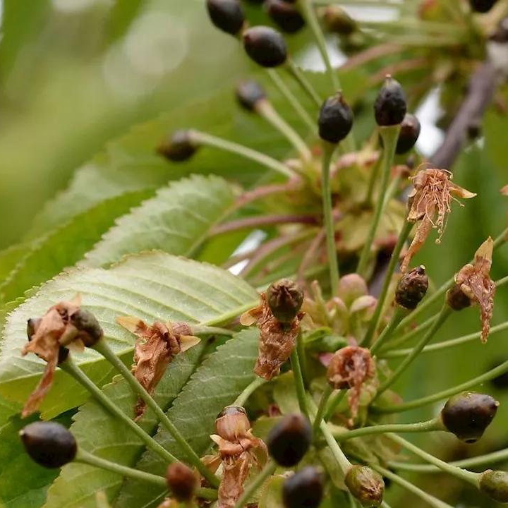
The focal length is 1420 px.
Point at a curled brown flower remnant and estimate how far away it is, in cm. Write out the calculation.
Pixel: (55, 337)
Opposite edges: (22, 417), (80, 296)
Size in pixels = sqrt((80 - 22)^2 + (417 - 296)^2) = 134 px
Physical size ≈ 1.6 cm
Distance from the camera = focal length * physical size / size in pixels = 1420 * 1.6 / 134 = 17.0 cm
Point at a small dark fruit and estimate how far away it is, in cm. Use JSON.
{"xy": [49, 444], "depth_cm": 17.0}
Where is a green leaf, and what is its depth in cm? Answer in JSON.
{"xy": [111, 301], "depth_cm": 19.2}
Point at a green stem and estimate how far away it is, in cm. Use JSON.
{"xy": [497, 327], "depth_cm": 19.5}
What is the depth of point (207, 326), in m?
0.198
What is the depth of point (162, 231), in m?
0.225
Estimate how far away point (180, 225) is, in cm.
22.9
